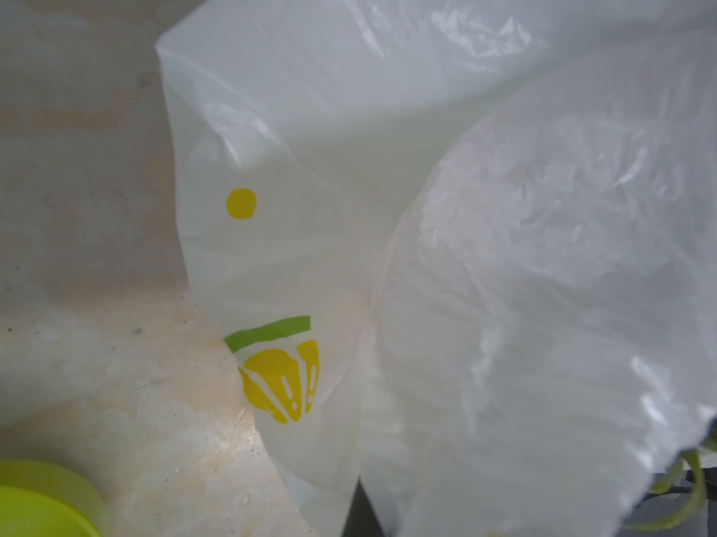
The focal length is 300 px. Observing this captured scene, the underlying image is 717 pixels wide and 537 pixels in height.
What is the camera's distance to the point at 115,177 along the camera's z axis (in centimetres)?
17.0

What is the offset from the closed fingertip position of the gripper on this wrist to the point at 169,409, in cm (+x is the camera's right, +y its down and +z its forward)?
(-11.6, 2.2, 8.6)

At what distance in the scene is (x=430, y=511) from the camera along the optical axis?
6.5 centimetres

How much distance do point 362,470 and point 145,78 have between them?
0.208 m

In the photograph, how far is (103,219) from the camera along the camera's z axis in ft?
0.550

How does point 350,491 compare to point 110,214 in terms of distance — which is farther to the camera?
point 110,214

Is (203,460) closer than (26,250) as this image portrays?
No

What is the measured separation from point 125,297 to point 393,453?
166mm

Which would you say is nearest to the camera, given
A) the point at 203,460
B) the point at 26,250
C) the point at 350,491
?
the point at 350,491

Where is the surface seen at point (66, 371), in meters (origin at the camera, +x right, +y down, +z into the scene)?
(-0.148, 0.050, 0.161)

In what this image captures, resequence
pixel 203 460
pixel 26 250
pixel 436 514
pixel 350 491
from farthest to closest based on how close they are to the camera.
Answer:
1. pixel 203 460
2. pixel 26 250
3. pixel 350 491
4. pixel 436 514

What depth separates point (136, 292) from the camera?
0.567 feet

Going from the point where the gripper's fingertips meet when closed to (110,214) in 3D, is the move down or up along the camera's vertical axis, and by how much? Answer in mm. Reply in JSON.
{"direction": "up", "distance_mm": 81}

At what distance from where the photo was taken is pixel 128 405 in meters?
0.171

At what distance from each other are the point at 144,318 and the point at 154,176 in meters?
0.073

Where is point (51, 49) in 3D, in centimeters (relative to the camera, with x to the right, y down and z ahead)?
(-14.7, -9.9, 16.1)

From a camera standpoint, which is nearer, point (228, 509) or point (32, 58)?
point (32, 58)

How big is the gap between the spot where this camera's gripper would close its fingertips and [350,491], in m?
0.040

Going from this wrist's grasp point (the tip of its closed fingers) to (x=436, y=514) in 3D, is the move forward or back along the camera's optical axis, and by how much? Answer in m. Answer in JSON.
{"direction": "back", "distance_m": 0.028}

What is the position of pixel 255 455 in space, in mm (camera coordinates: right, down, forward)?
(-67, 116, 197)

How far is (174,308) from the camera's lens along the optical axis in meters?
0.179

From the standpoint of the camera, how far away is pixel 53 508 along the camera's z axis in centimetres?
13.3

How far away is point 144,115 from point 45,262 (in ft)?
0.280

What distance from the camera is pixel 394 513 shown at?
0.206 feet

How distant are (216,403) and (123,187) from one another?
0.126 metres

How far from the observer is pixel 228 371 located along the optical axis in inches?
7.50

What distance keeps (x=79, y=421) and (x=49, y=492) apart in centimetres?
3.4
